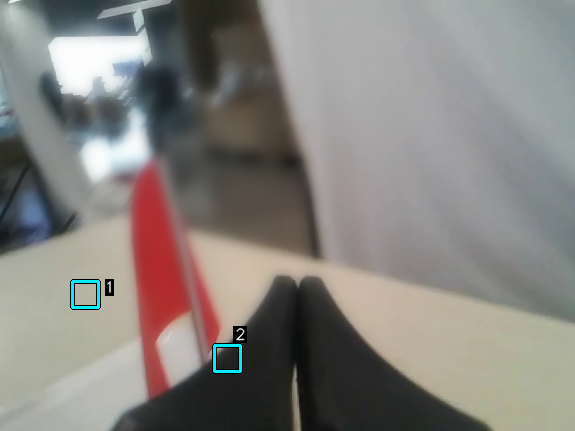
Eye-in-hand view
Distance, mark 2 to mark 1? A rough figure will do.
62 cm
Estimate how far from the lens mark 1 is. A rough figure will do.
63 cm.
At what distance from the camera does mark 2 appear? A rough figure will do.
Approximately 7 cm.
